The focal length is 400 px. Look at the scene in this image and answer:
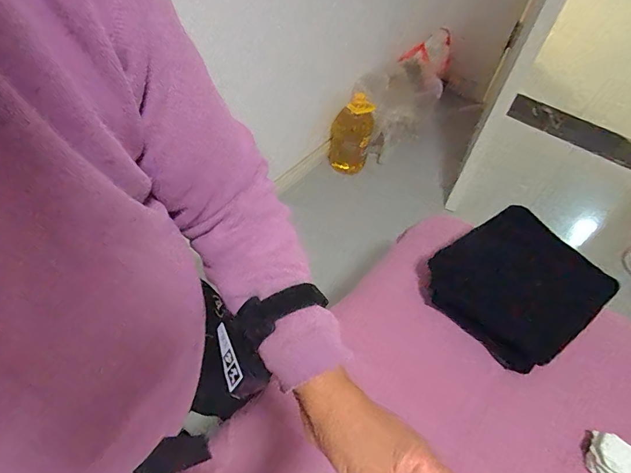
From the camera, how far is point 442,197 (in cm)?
175.7

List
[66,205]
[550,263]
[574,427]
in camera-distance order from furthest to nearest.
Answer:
[550,263]
[574,427]
[66,205]

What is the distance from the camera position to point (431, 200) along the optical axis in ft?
5.819

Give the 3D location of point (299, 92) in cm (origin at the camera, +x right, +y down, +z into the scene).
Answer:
(-7.2, -62.6, 173.9)

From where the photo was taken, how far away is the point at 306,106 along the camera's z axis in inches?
69.73

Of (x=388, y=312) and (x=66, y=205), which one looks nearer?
(x=66, y=205)

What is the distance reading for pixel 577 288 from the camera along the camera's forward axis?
78.8cm

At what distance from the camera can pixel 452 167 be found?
1754 mm

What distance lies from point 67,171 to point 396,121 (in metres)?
1.674

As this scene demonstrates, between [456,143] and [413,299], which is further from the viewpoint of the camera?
[456,143]

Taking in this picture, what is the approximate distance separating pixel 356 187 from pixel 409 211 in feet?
0.836

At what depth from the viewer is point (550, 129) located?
2.024 metres

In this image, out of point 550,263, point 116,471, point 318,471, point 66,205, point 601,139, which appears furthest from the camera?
point 601,139

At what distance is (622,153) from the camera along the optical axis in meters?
1.896

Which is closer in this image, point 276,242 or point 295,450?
point 276,242

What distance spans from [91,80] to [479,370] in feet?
2.590

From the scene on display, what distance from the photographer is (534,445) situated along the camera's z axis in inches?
28.93

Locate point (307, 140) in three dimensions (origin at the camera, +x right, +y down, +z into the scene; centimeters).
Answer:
(-3.9, -43.9, 184.5)

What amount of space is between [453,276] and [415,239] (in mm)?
128

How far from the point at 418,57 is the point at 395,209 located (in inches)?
25.30

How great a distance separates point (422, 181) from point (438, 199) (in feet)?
0.331

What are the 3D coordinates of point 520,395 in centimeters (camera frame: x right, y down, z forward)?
(36.4, 28.4, 76.4)

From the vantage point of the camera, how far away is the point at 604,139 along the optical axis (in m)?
1.892
